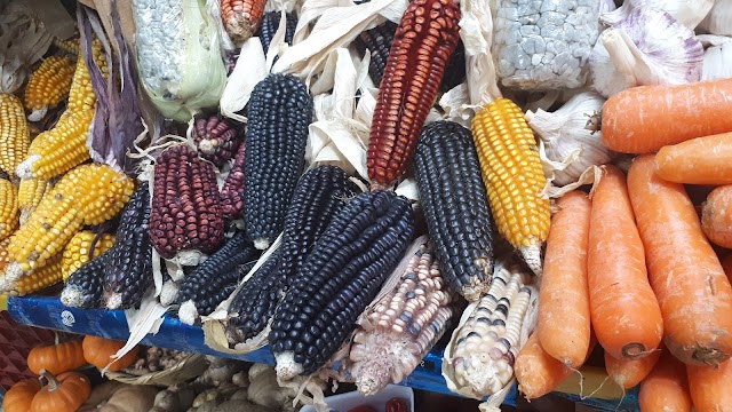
(1) Tell me if the carrot at pixel x=619, y=274 would slide into a 20 mm opening without touching the sides.
1: Yes
2: No
Solution: 2
(2) Which is farther out, the small orange pumpkin at pixel x=56, y=357 or the dark purple corn cob at pixel x=340, y=279?
1: the dark purple corn cob
2: the small orange pumpkin
Solution: 2
(3) How wide is the yellow corn cob at pixel x=514, y=176, for grasping purposes?
1: 169 mm
2: 51 mm
3: 93 mm
4: 308 mm
Solution: 2
